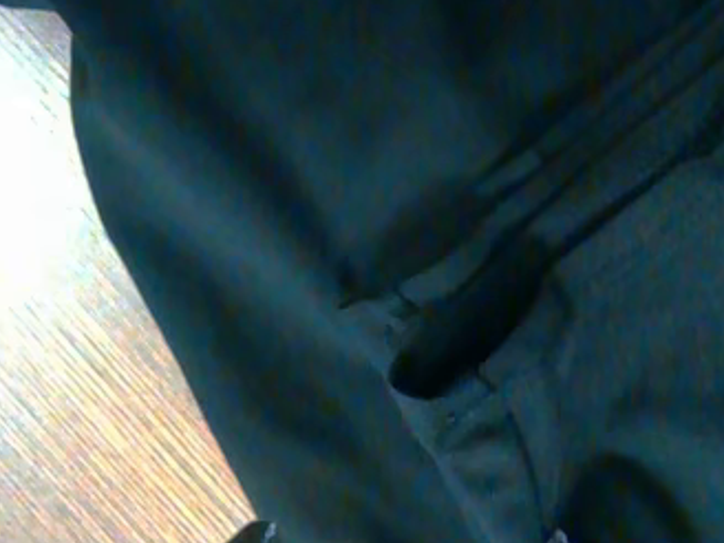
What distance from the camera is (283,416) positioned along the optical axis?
0.579 ft

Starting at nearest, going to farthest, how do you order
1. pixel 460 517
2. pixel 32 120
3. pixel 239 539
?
1. pixel 239 539
2. pixel 460 517
3. pixel 32 120

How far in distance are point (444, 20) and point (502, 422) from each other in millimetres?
89

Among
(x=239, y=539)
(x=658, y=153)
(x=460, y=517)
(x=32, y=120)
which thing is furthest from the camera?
(x=32, y=120)

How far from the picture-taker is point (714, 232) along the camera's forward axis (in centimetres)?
14.5

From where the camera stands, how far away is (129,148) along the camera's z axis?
176 mm

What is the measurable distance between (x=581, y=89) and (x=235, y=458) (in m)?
0.120

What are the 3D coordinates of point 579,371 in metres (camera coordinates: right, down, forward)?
(0.049, 0.022, 0.156)

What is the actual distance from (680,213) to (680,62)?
30 millimetres

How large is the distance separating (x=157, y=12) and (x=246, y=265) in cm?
6.2

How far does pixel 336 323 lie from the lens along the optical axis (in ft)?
0.556

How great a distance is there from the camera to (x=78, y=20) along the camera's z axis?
174 millimetres

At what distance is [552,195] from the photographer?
0.153 metres

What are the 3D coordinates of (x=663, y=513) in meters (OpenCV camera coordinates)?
(0.067, 0.054, 0.153)

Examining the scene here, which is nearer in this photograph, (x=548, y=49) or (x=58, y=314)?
(x=548, y=49)

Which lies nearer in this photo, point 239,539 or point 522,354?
point 239,539

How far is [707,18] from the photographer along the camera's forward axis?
0.140 meters

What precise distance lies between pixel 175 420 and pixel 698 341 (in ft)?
0.429

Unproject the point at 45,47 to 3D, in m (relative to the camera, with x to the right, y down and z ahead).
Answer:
(-0.079, -0.056, 0.188)

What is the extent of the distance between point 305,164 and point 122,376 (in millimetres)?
78

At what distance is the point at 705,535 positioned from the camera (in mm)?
150

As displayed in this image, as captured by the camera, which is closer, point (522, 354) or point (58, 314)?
point (522, 354)

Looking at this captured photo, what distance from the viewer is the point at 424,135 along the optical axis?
0.518 feet
